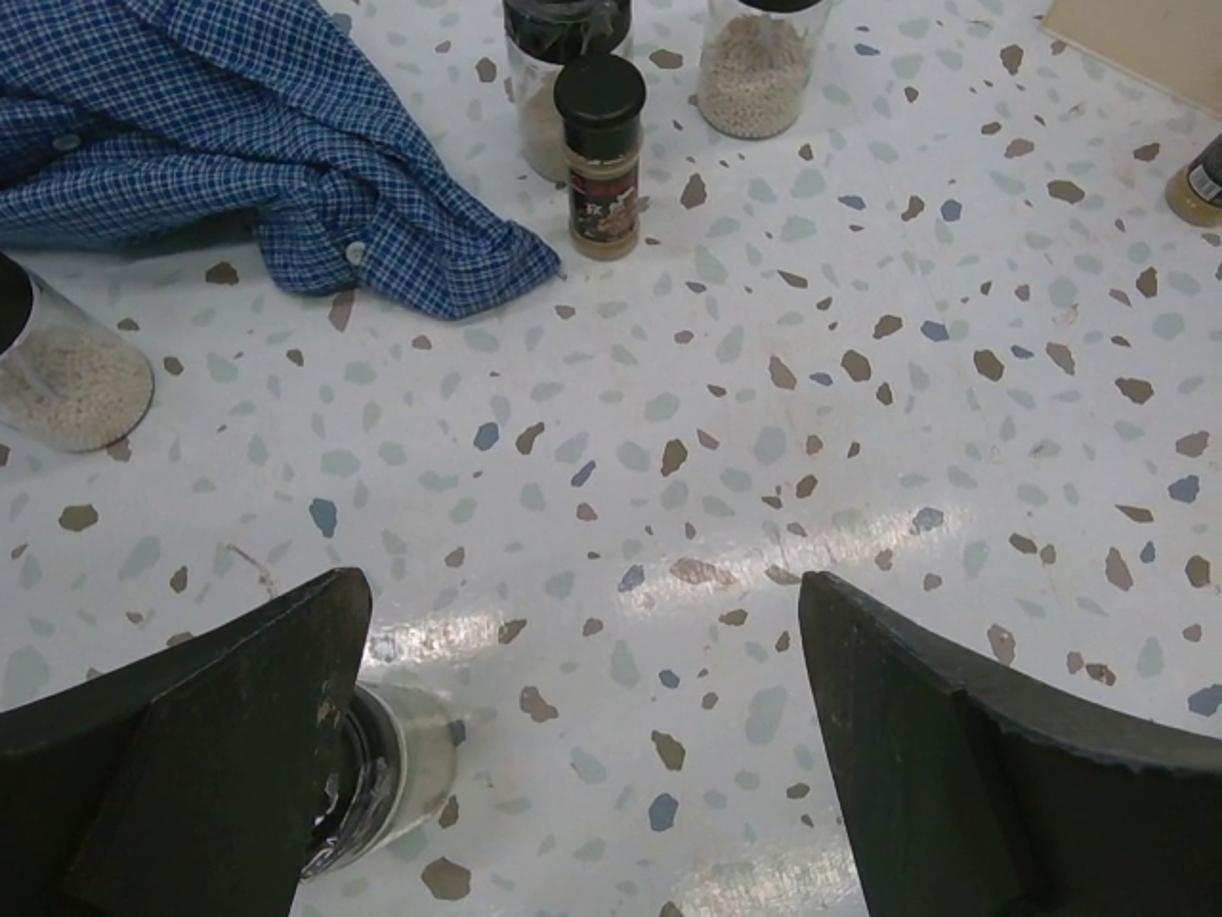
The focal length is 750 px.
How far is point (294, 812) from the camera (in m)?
0.112
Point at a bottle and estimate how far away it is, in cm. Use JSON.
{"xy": [600, 90], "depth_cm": 32.2}
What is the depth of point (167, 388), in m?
0.390
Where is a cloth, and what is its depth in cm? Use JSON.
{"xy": [155, 115], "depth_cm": 37.8}
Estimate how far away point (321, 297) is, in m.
0.408
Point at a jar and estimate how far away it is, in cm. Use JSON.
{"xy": [757, 56], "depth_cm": 39.0}
